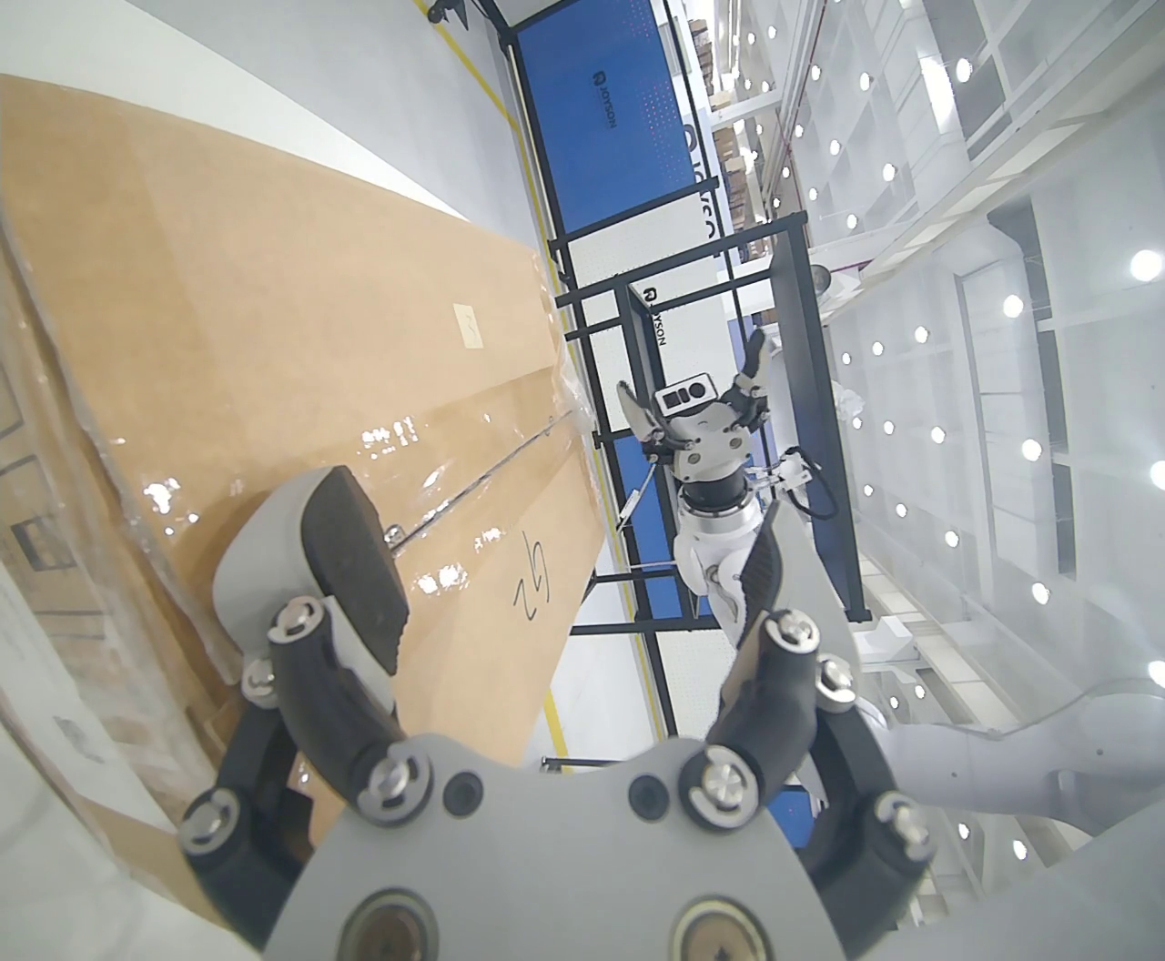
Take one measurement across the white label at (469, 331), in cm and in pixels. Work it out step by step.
Actual span ≈ 2.6 cm
Edges: (462, 305), (474, 348)
Span in pixels = √((474 - 462)² + (348 - 305)²) = 45 px
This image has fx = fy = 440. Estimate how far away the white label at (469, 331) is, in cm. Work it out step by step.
Depth = focal length · actual span / span in pixels = 440 · 2.6 / 45 = 25.4 cm
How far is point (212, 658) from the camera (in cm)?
9.0
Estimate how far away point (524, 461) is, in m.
0.29
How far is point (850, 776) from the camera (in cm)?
6.6
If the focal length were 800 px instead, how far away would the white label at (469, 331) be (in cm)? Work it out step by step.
Depth = focal length · actual span / span in pixels = 800 · 2.6 / 45 = 46.2 cm
